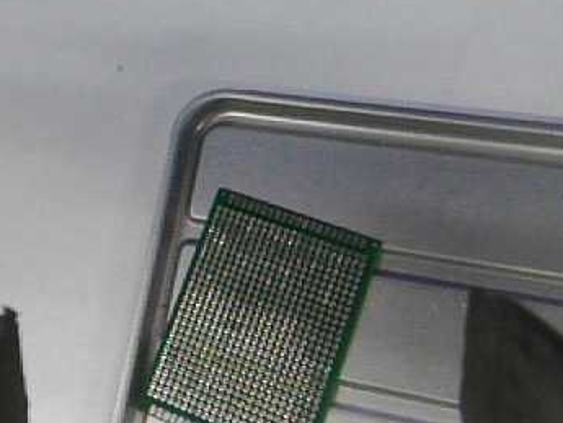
**camera to point [61, 311] distance pls
A. 11.4 inches B. 7.4 inches**
A

**Depth estimate for point [265, 7], please.
A. 23.1 inches B. 3.1 inches C. 11.8 inches D. 6.0 inches**
C

**Please verify whether the lens is less than 7 inches from point [474, 273].
A. Yes B. No**
B

**How far does point [61, 311] sit from point [400, 314]?
A. 4.7 inches B. 7.0 inches**
A

**Guess how far point [144, 304] is from the lens.
A. 10.9 inches B. 23.2 inches**
A

**In this image, is point [239, 283] over 20 inches away from the camera?
A. No B. Yes**
A

